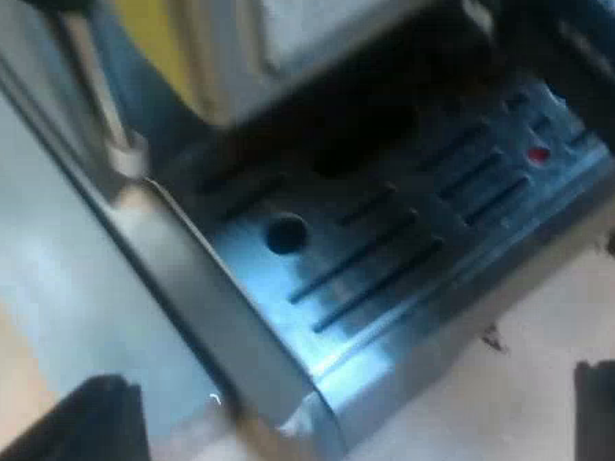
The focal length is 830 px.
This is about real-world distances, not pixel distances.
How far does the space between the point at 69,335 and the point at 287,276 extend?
0.090 meters

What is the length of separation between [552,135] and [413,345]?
0.383 feet

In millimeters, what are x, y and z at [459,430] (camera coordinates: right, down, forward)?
(67, 88, 366)

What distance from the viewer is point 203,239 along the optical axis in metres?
0.345

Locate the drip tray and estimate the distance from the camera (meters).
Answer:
(365, 257), 0.340 meters

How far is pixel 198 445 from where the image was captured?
34.4 cm

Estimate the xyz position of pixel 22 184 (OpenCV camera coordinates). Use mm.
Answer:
(-123, -20, 367)

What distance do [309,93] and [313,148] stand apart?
0.029 m

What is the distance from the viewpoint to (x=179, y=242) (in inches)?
13.67

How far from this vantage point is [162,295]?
1.123 ft

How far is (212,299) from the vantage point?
0.337 metres

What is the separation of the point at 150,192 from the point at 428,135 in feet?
0.406

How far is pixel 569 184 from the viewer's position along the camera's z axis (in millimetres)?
355

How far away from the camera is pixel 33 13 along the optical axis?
26.8cm

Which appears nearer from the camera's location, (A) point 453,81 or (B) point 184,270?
(B) point 184,270

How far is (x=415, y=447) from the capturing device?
363 millimetres
